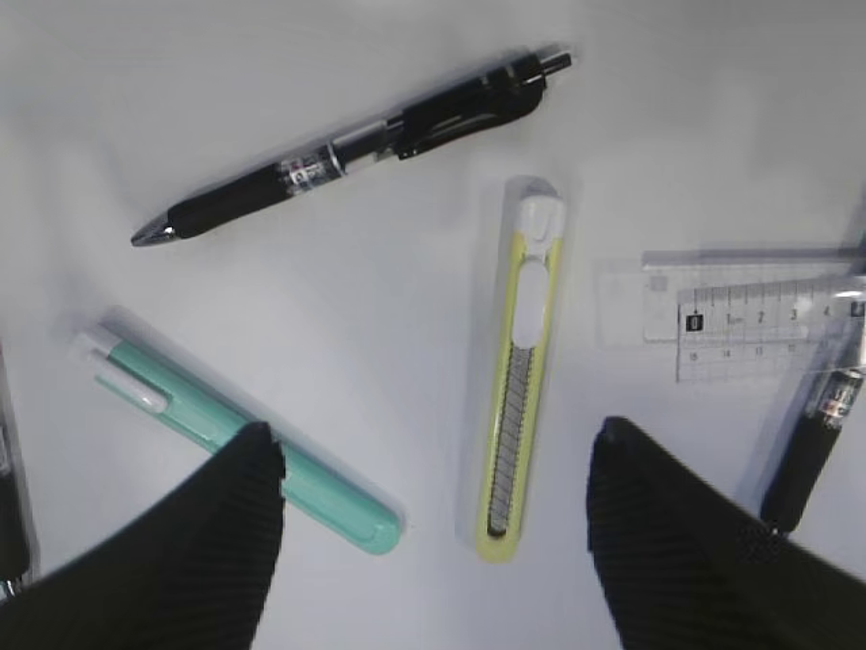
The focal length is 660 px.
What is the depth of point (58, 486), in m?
0.247
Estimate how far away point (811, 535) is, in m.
0.231
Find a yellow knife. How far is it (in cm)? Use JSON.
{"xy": [520, 370], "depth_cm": 21.7}
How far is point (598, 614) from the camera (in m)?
0.244
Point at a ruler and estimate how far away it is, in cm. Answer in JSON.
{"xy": [736, 314], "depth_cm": 19.7}
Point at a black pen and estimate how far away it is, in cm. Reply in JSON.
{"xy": [355, 144], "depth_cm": 20.3}
